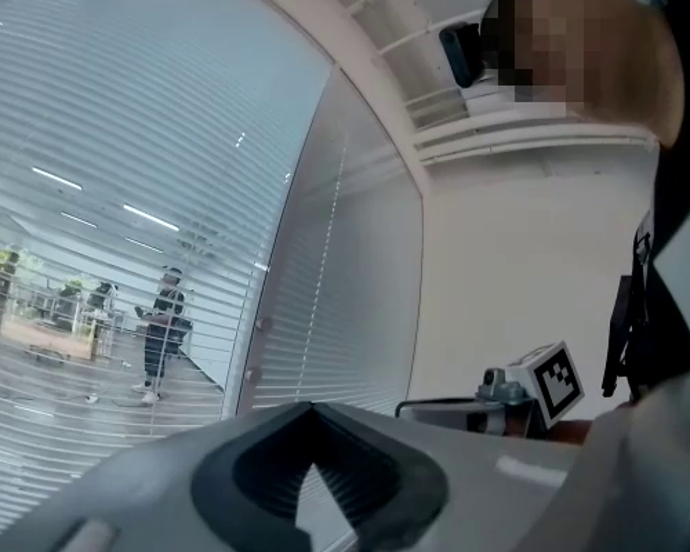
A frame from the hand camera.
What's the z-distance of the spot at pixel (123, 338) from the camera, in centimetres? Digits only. 20.8
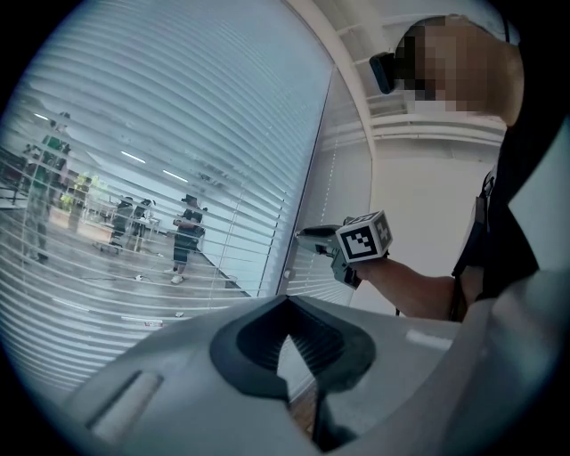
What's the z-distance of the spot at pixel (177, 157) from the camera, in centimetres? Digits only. 15.7
